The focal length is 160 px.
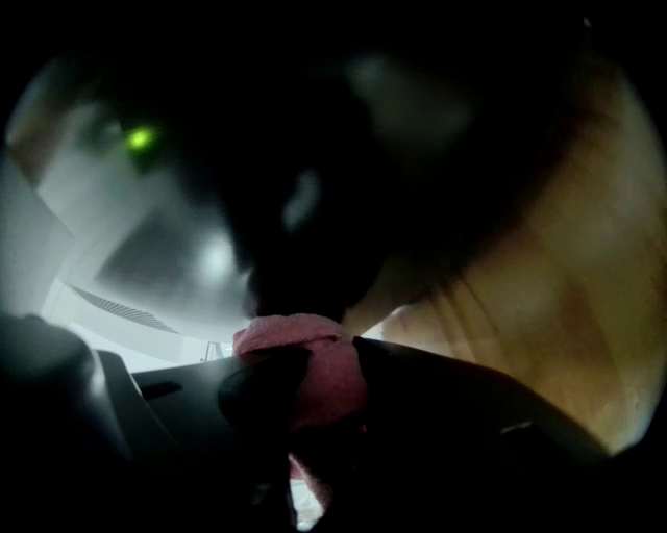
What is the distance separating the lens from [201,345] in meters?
4.401
